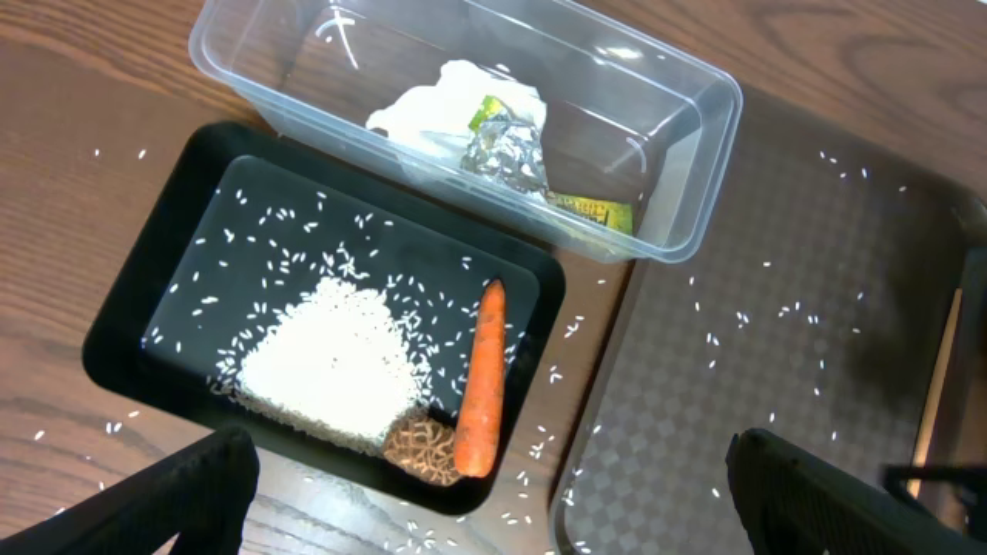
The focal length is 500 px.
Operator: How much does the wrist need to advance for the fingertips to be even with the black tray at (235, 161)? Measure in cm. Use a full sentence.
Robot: The forward offset of the black tray at (235, 161) from the gripper's fingertips along the tool axis is 29.3 cm.
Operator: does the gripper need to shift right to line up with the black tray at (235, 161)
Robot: no
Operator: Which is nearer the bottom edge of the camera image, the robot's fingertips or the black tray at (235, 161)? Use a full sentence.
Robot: The robot's fingertips are closer to the bottom edge than the black tray at (235, 161).
